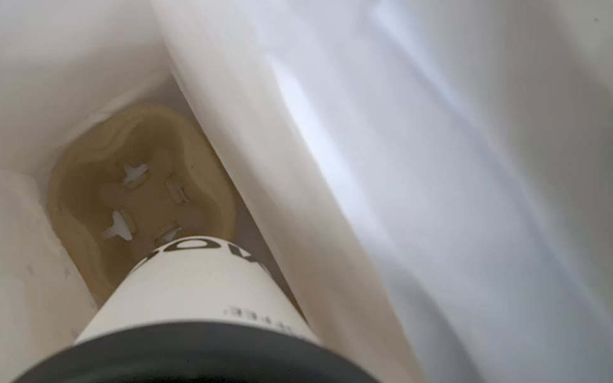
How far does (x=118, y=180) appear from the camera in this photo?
24.4 centimetres

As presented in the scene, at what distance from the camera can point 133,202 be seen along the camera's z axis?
0.822ft

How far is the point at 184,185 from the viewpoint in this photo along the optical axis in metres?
0.249

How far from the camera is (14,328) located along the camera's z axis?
0.134 metres

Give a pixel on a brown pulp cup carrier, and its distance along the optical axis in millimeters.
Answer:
[142,184], 251 millimeters

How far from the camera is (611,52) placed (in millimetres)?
344
